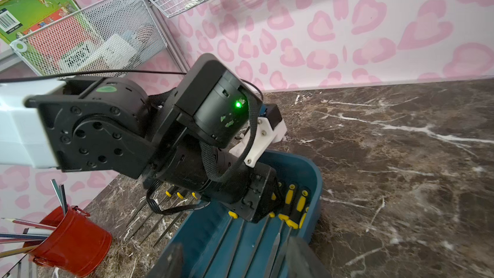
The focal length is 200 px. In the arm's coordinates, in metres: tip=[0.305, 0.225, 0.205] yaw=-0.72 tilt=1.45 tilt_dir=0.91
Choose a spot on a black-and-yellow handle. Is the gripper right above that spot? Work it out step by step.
Black-and-yellow handle: pixel (294, 221)
Where the gripper would land: below the image
Gap right in the image ≈ 0.017 m
Gap up in the image ≈ 0.122 m
Image right, in the arm's axes = (cos(yaw), sin(yaw)) = (cos(-0.72), sin(-0.72)) = (0.752, -0.659)
Image up, in the arm's axes = (-sin(yaw), cos(yaw)) = (0.659, 0.752)
Move = gap right × image right + gap up × image up = 0.017 × (0.752, -0.659) + 0.122 × (0.659, 0.752) = (0.093, 0.081) m
Goal = tip + move = (0.305, 0.225) + (0.093, 0.081) = (0.398, 0.306) m
Length of the move = √(0.093² + 0.081²) = 0.123 m
Lined up (within 0.02 m)? 0.123 ≥ 0.02, so no
